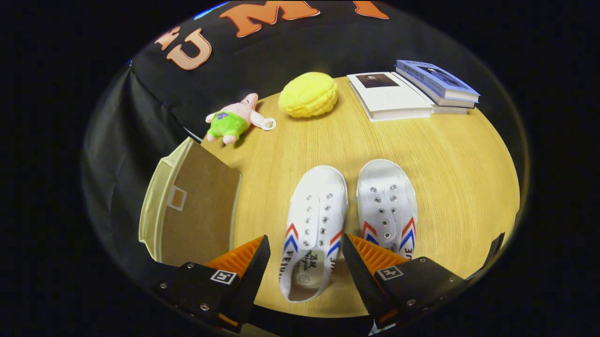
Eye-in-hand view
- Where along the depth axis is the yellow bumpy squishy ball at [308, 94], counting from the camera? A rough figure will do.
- From the viewpoint of this photo, the yellow bumpy squishy ball at [308, 94] is 30 centimeters away.
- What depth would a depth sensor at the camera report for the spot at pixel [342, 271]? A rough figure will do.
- The z-distance from the camera to the spot at pixel [342, 271] is 18 centimeters.
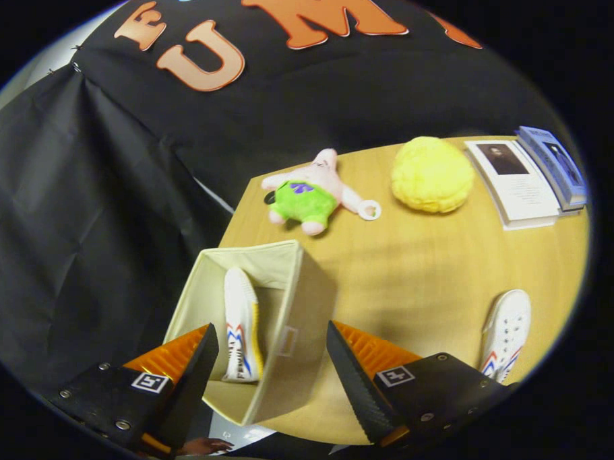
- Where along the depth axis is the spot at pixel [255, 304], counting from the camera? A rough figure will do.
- From the viewpoint of this photo, the spot at pixel [255, 304] is 30 centimeters away.
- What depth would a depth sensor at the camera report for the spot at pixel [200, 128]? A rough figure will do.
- The z-distance from the camera to the spot at pixel [200, 128] is 70 centimeters.
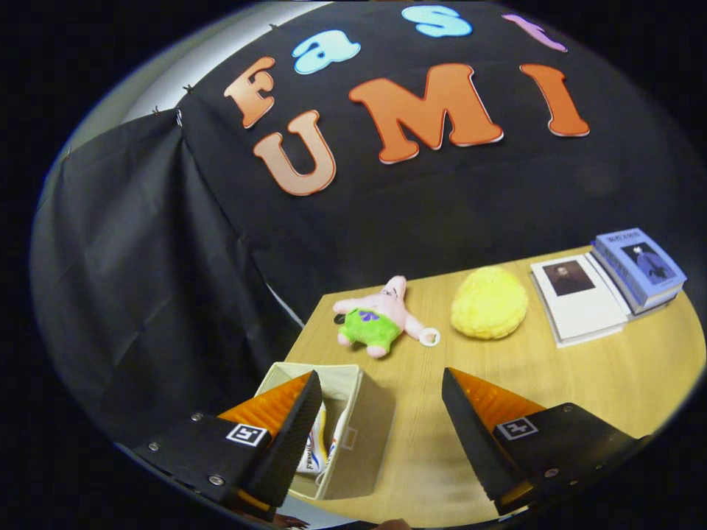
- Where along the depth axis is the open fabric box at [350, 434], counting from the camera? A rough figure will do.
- From the viewpoint of this photo, the open fabric box at [350, 434] is 24 centimeters away.
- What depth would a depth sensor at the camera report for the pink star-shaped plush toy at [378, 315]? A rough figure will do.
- The z-distance from the camera to the pink star-shaped plush toy at [378, 315] is 51 centimeters.
